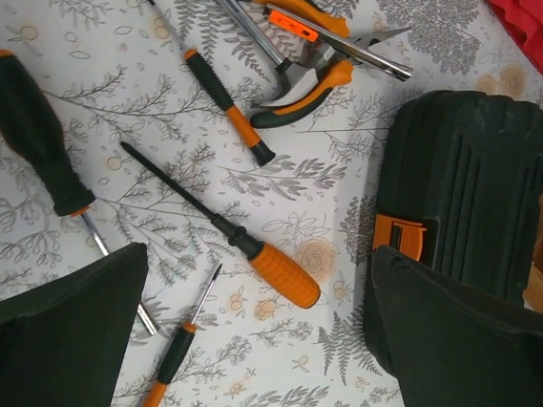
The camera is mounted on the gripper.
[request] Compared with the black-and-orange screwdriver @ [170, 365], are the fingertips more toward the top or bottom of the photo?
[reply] top
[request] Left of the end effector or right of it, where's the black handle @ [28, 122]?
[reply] left
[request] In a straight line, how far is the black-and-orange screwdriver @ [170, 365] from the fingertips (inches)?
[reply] 6.5 inches
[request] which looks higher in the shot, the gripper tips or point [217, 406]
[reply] the gripper tips
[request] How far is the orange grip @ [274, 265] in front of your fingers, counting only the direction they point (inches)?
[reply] 2.4 inches
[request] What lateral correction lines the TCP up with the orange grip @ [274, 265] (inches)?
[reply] 0.4 inches to the right
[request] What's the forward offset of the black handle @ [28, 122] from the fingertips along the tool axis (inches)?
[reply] 3.1 inches
